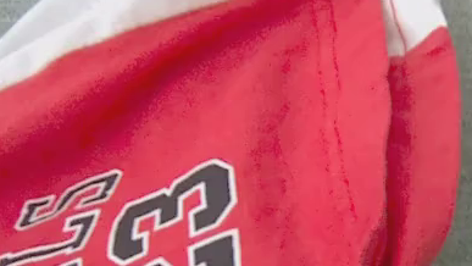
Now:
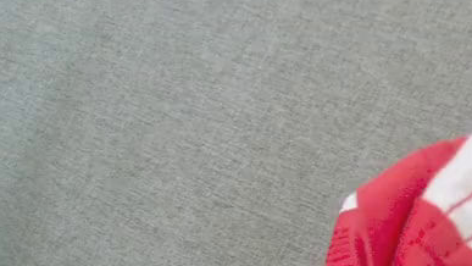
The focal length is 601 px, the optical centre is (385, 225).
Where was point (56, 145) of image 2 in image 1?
out of view
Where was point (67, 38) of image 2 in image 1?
out of view
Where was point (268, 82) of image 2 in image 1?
out of view
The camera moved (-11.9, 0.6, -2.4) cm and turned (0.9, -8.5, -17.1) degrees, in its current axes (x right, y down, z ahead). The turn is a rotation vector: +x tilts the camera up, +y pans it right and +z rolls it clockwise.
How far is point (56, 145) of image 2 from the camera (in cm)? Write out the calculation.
Match in image 1: out of view, so can't triangulate
Depth by eye: about 26.0 cm
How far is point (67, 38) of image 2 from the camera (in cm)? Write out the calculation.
Match in image 1: out of view, so can't triangulate
Depth by eye: about 27.8 cm
